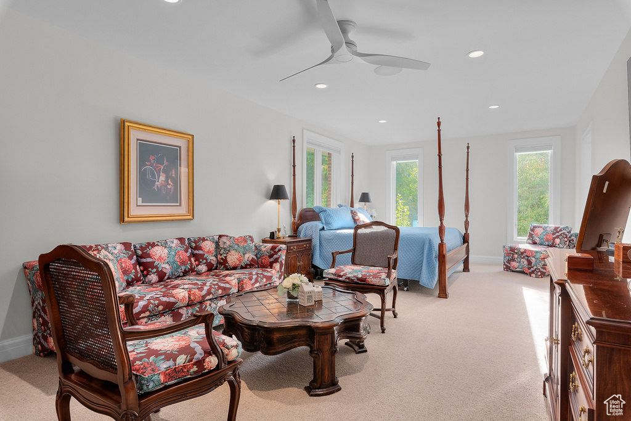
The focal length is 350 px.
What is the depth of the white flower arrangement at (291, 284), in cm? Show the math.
Endpoints: (298, 273), (279, 296)
Real size ~ 21.5 cm
Size in pixels = sqrt((298 - 279)**2 + (296 - 273)**2) = 30 px
Depth = focal length * real size / size in pixels = 350 * 21.5 / 30 = 250.8 cm
